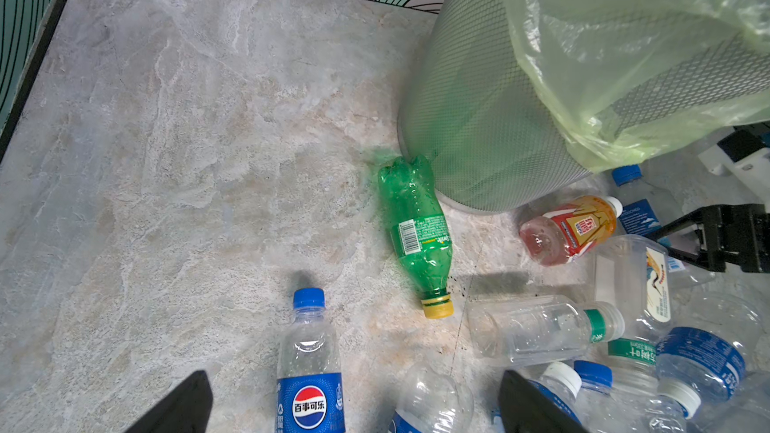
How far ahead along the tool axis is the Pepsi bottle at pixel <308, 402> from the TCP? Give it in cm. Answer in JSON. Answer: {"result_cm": 8.5}
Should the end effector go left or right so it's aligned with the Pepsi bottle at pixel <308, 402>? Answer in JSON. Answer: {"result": "left"}
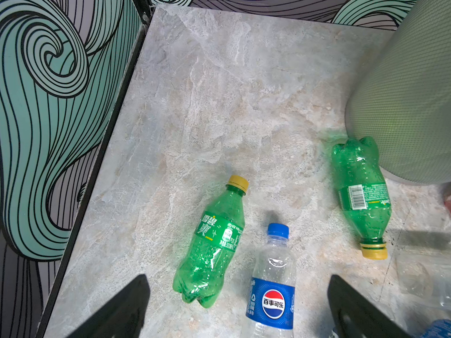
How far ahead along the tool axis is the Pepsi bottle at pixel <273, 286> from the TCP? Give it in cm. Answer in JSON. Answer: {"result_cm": 8.5}
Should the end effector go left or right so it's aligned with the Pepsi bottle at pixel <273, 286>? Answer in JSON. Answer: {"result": "right"}
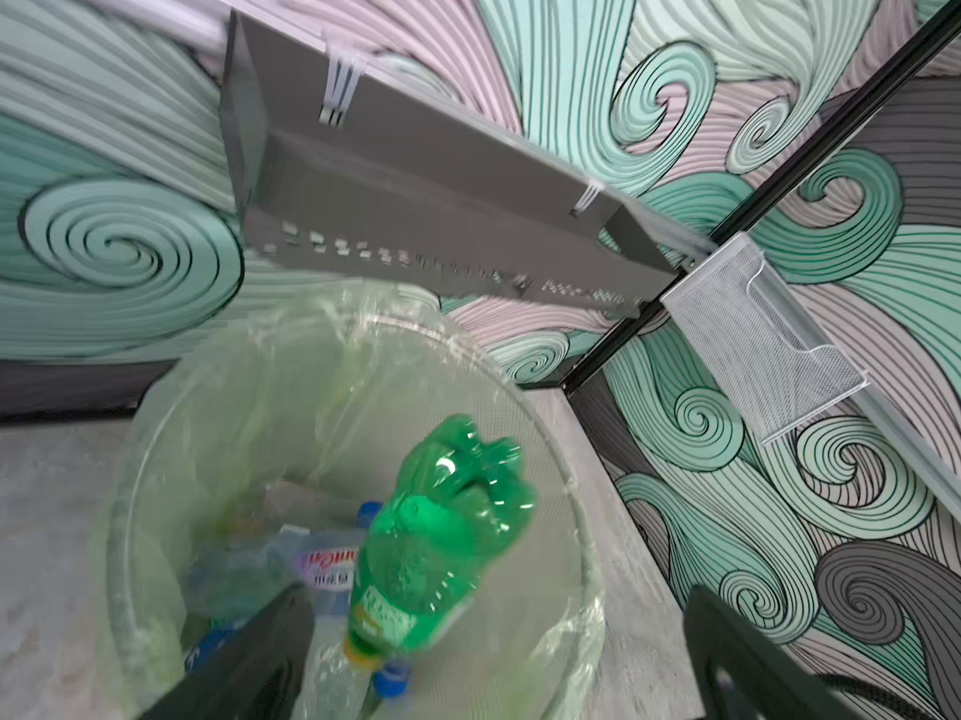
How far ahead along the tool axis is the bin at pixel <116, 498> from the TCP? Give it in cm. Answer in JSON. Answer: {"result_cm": 6.1}
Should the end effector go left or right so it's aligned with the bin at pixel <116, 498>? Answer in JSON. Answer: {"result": "left"}
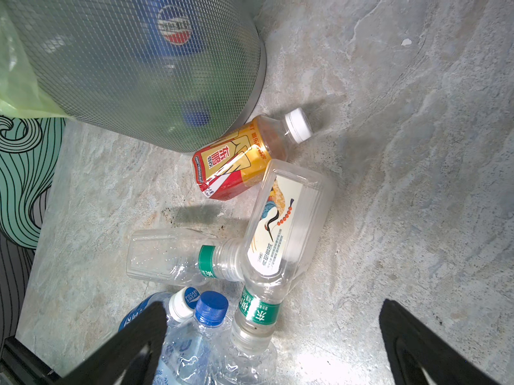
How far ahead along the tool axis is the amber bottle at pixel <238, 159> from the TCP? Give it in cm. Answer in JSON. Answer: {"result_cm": 14.6}
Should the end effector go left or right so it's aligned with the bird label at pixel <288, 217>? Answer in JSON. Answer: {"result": "right"}
